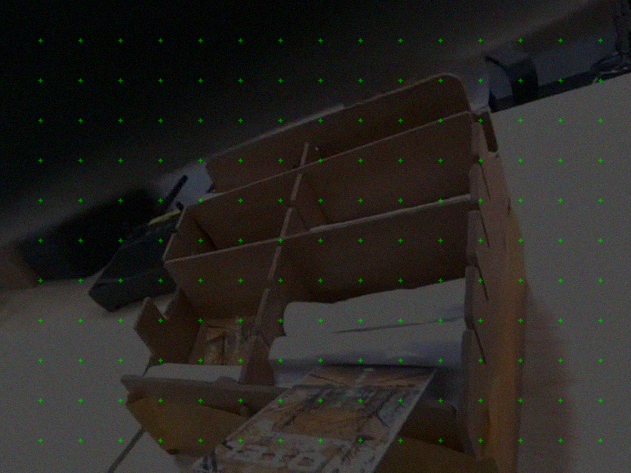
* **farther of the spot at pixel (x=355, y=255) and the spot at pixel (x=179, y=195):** the spot at pixel (x=179, y=195)
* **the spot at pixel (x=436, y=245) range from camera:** 7.6 inches
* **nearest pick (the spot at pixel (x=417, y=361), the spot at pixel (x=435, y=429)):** the spot at pixel (x=435, y=429)
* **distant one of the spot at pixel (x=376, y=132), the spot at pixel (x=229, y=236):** the spot at pixel (x=229, y=236)
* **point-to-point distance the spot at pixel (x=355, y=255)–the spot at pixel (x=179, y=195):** 19.6 inches
